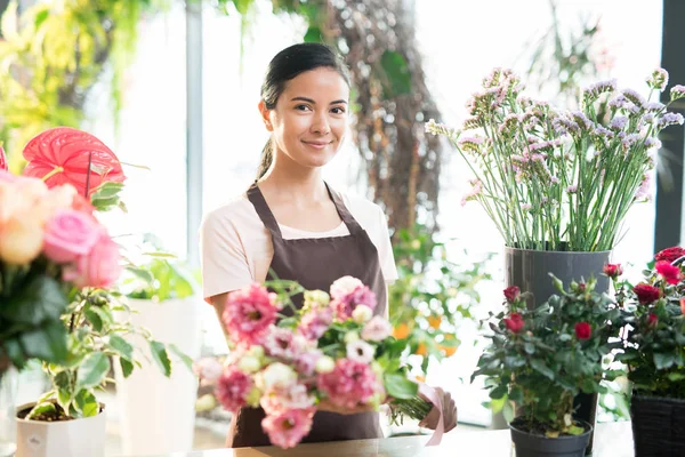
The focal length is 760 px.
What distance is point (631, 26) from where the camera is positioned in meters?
2.69

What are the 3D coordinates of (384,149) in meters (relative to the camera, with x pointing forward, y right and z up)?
(3.08, 0.17, 0.32)

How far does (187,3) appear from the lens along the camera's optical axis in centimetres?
307

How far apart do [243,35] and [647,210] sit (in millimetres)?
1655

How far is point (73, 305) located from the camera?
113 centimetres

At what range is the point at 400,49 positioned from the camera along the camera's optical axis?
2982 mm

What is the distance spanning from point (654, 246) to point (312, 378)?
81.1 inches

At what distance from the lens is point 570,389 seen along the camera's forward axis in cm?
104

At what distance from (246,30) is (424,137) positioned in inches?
32.4

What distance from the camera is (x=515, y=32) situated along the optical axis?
118 inches

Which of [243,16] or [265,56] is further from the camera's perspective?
[265,56]

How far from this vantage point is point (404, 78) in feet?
9.68

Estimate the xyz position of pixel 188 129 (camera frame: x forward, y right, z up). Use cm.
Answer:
(390, -79, 51)

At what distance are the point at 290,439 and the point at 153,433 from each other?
2337 mm

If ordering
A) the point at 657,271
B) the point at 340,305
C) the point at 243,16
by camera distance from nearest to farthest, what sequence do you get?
the point at 340,305 → the point at 657,271 → the point at 243,16

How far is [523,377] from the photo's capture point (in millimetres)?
1063

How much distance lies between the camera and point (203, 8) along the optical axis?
3.71 meters

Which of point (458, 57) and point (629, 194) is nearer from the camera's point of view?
point (629, 194)

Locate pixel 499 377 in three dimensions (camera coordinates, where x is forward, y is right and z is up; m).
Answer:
(1.08, 0.22, -0.21)

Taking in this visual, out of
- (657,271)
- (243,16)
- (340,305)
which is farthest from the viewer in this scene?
(243,16)

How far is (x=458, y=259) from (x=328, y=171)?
31.8 inches

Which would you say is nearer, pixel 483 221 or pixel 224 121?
pixel 483 221

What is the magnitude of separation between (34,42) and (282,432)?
2650mm
